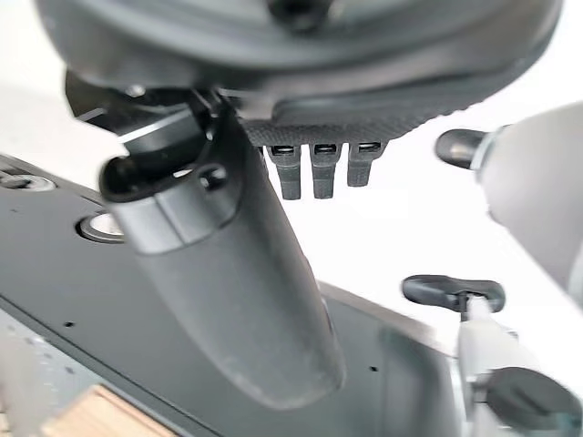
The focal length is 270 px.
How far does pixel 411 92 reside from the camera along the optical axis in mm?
51

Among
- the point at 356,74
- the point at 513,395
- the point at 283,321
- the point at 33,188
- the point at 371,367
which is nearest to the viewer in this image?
the point at 356,74

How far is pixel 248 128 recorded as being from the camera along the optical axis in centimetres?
8.3

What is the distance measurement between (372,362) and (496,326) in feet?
0.669

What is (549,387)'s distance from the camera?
0.963 ft

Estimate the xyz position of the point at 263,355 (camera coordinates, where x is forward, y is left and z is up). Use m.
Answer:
(0.067, 0.006, -0.032)

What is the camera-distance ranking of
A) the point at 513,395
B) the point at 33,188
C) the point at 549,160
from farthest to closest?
1. the point at 33,188
2. the point at 513,395
3. the point at 549,160

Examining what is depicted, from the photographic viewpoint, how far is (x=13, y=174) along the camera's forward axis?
84.7cm

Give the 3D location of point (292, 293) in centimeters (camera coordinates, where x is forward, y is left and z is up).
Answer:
(6.8, -0.1, -1.7)

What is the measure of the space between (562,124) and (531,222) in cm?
6.2

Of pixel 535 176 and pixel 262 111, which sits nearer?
pixel 262 111

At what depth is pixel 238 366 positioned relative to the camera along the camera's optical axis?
0.066 m

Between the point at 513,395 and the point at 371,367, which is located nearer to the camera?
the point at 513,395

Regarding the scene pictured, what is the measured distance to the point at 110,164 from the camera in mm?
55

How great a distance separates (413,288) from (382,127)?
0.561 m

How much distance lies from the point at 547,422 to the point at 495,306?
0.974 feet

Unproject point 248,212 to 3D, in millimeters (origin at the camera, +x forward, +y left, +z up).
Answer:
(56, 8, 3)

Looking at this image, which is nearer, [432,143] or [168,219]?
[168,219]

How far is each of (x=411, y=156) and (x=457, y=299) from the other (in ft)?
0.944

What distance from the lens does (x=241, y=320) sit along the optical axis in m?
0.061

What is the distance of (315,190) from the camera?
0.191m

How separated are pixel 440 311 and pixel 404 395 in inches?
9.11

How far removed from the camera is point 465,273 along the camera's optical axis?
0.547 m
